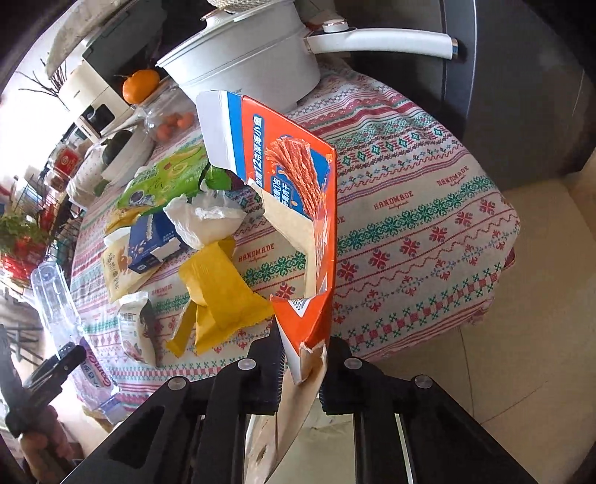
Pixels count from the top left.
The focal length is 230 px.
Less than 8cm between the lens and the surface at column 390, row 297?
No.
